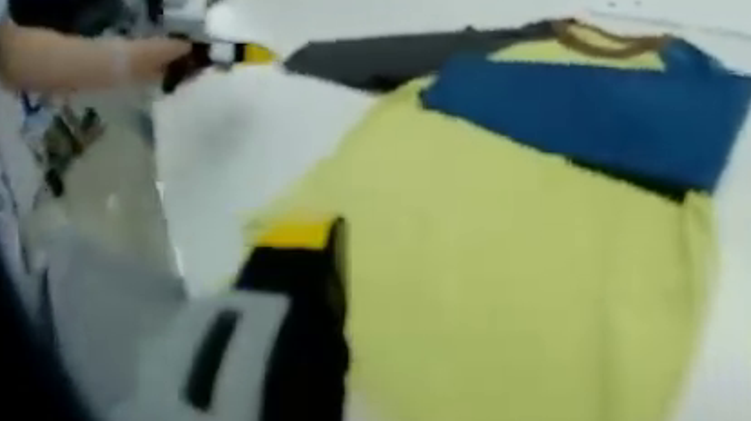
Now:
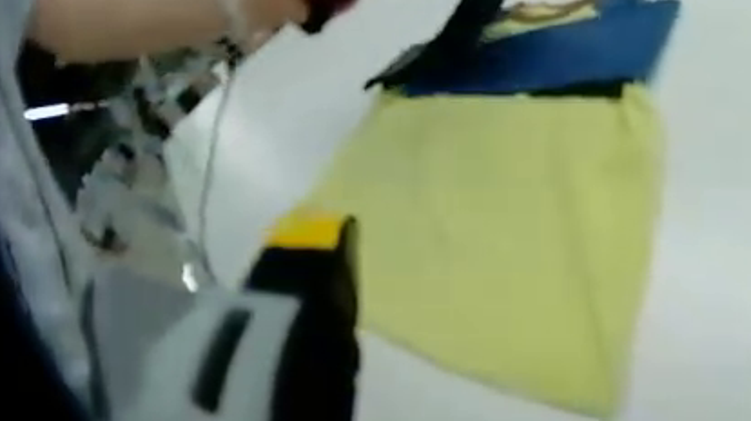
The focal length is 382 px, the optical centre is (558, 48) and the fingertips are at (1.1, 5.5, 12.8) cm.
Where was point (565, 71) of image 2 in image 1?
[618, 146]
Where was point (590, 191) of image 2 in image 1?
[628, 309]
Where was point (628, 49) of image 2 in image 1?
[695, 143]
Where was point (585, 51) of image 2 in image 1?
[645, 126]
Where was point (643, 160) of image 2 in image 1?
[692, 295]
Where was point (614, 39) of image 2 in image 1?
[680, 119]
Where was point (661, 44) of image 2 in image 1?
[732, 141]
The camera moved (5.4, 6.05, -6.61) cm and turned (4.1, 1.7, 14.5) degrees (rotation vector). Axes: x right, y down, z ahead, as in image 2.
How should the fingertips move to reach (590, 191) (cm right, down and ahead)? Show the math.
Match in image 1: (628, 309)
Lens distortion: too large to triangulate
Depth by eye ≈ 24.1 cm
Right of the camera ≈ 2.1 cm
Down from the camera ≈ 9.5 cm
Offset = (right, down, depth) - fingertips = (2.1, 9.5, 24.1) - (1.1, 5.5, 12.8) = (1.0, 4.0, 11.3) cm
Is that point where the fingertips would close? no
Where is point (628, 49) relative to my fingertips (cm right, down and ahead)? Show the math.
Match in image 1: (695, 143)
Lens distortion: too large to triangulate
Depth by eye ≈ 35.4 cm
Right of the camera = (x - centre x) * depth / focal length = (628 - 558) * 35.4 / 382 = 6.5 cm
Down from the camera = (y - centre y) * depth / focal length = (49 - 48) * 35.4 / 382 = 0.1 cm
Offset = (right, down, depth) - fingertips = (6.5, 0.1, 35.4) - (1.1, 5.5, 12.8) = (5.4, -5.4, 22.6) cm
Is that point where the fingertips would close? no
